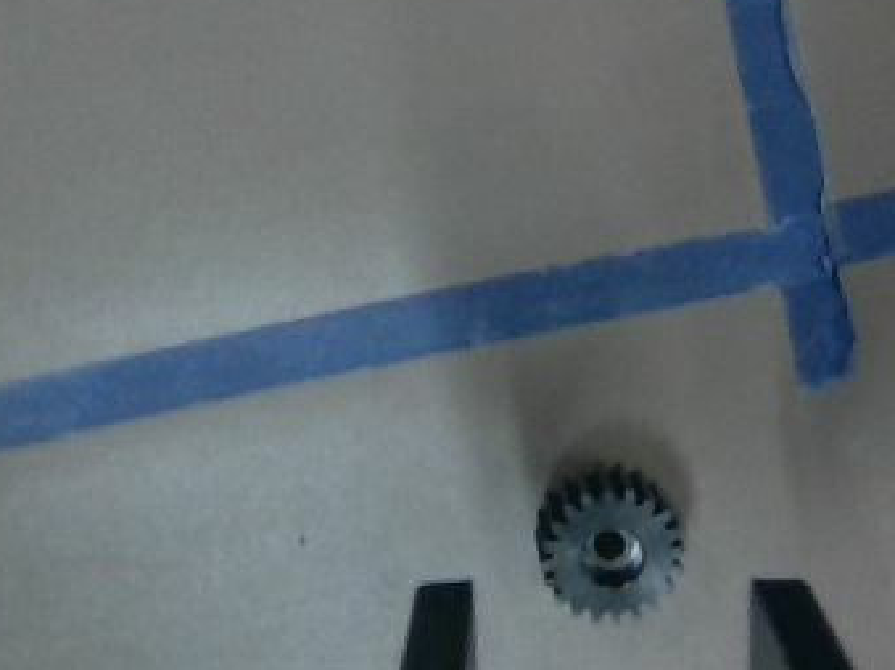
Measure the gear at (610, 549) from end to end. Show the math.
Physical size ≈ 2.3 cm
Edges: (594, 468), (623, 613)
Size in pixels = √((623 − 594)² + (613 − 468)²) = 148 px
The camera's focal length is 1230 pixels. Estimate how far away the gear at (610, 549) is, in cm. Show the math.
Depth = focal length × physical size / size in pixels = 1230 × 2.3 / 148 = 19.1 cm
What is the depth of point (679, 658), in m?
0.195
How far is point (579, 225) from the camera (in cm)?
19.1
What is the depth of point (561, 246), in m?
0.191
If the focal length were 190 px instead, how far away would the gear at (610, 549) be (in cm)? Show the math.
Depth = focal length × physical size / size in pixels = 190 × 2.3 / 148 = 3.0 cm
